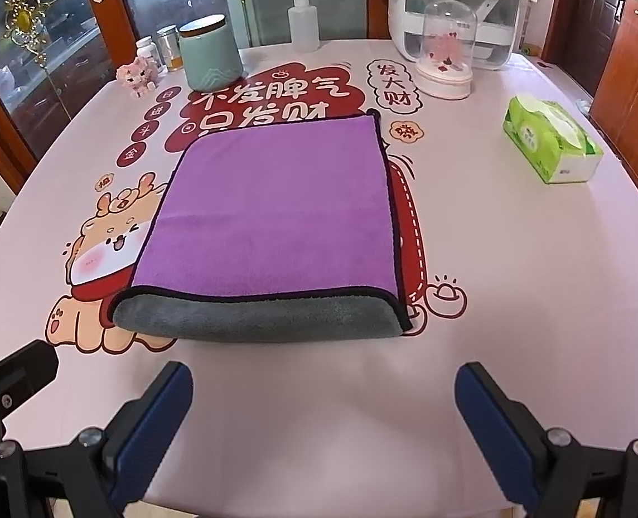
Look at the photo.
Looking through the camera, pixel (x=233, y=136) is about 476 mm away.
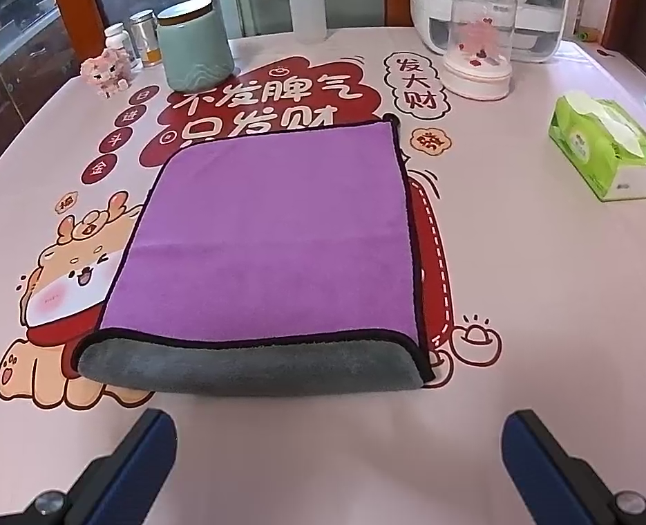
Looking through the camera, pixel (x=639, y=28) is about 2113 mm away.
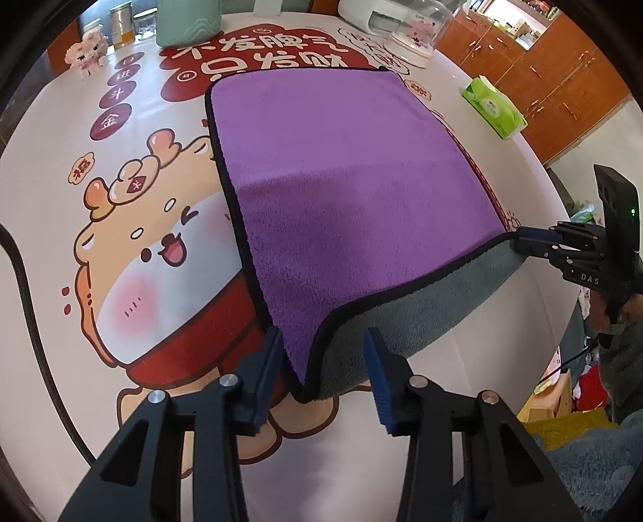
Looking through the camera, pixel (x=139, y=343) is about 122 mm away.
